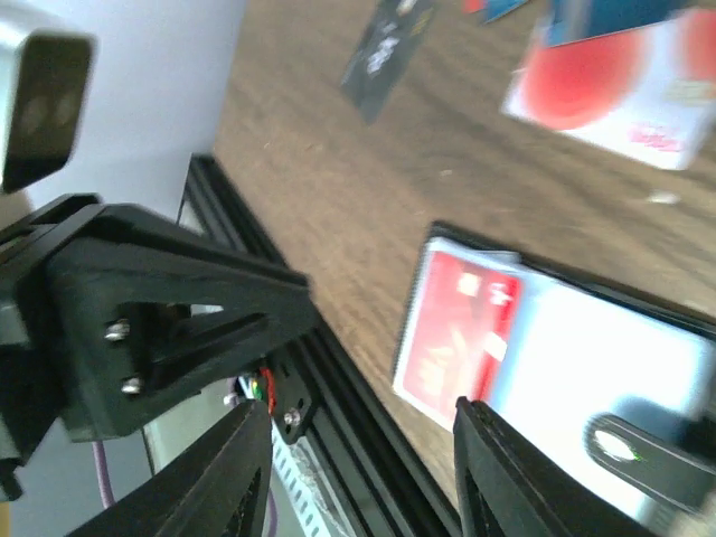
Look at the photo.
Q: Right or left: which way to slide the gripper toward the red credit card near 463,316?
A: Right.
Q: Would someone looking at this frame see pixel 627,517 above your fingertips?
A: No.
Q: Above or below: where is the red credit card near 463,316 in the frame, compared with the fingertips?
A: Above.
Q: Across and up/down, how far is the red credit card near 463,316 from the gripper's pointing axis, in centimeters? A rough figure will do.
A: Right by 5 cm, then down by 5 cm.
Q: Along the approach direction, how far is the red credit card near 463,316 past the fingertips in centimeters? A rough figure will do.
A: 12 cm.
